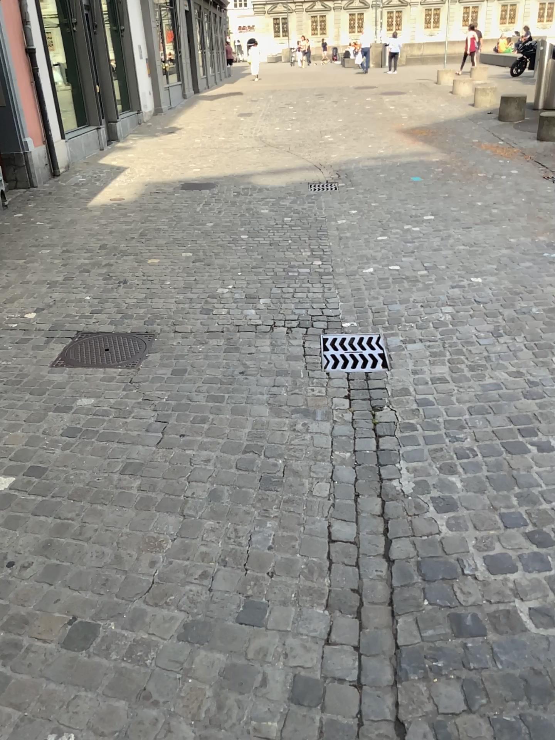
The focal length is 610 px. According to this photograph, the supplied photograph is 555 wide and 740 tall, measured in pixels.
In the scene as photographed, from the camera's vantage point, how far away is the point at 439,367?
334 centimetres

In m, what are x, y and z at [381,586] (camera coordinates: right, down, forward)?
(0.34, 0.73, 1.99)

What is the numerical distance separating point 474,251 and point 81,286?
313 centimetres

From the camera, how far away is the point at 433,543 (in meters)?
2.14

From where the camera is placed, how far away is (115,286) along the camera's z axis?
184 inches

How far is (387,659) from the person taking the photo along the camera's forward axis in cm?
174

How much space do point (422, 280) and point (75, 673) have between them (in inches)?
141

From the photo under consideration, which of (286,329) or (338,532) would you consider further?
(286,329)

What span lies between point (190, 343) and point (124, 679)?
227 cm

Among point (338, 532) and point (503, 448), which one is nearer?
point (338, 532)

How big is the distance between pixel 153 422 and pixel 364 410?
40.2 inches

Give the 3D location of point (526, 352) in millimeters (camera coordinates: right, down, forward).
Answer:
(1375, -51, 3373)

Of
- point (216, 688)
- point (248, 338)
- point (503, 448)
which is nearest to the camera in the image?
point (216, 688)

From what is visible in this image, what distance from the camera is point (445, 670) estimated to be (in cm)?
170

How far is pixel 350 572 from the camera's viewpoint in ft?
6.74

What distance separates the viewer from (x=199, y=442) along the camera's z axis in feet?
9.11

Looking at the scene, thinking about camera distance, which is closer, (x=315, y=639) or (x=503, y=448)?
(x=315, y=639)

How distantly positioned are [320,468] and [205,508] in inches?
20.7

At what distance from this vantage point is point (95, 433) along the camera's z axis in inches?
112

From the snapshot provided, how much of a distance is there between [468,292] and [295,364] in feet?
5.08

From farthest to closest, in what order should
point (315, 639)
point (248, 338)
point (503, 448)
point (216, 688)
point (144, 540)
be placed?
point (248, 338) → point (503, 448) → point (144, 540) → point (315, 639) → point (216, 688)

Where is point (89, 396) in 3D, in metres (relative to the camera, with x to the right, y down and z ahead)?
(-0.97, 0.18, 3.17)

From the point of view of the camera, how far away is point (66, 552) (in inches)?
84.7
